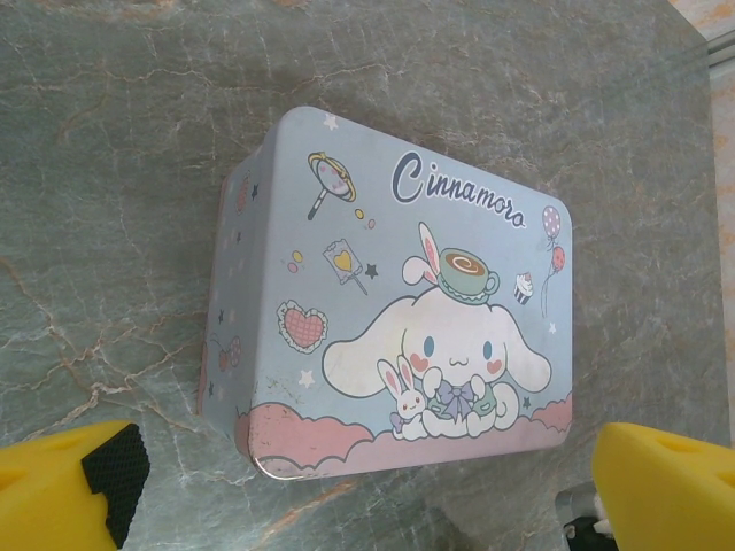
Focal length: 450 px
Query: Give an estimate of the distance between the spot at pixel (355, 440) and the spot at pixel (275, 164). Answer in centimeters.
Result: Looks like 10.0 cm.
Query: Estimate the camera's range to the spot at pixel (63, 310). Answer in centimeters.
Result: That's 17.7 cm.
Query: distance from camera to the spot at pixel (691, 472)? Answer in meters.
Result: Roughly 0.069 m from the viewpoint.
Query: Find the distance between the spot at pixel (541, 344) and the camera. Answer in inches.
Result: 8.8 in, roughly.
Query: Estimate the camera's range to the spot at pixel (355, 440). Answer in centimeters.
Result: It's 15.9 cm away.
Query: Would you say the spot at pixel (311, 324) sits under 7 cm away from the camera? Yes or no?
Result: No.
